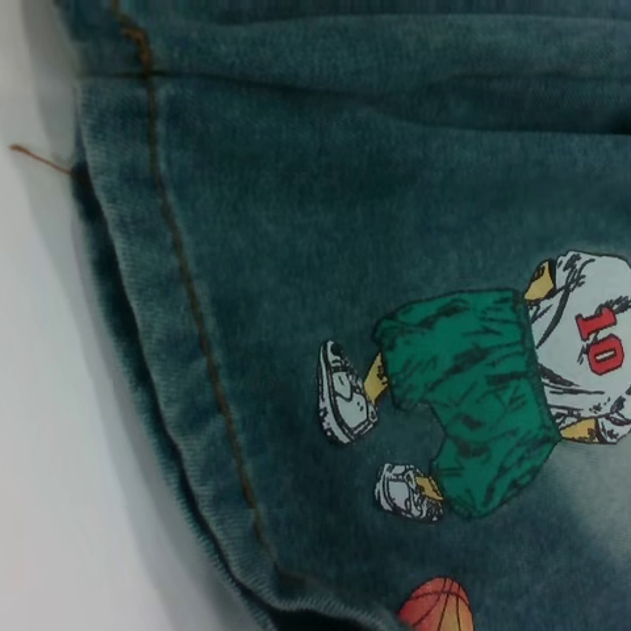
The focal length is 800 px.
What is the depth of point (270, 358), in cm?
18.5
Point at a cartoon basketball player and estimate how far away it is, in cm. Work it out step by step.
Position in the image: (518, 396)
Edges: (471, 292), (547, 455)
Apparent size = sqrt((547 - 471)^2 + (455 - 292)^2) = 180 px
Physical size: about 5.4 cm
Depth = focal length * physical size / apparent size = 800 * 5.4 / 180 = 24.0 cm
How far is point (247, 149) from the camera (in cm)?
18.7
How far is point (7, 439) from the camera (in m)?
0.156
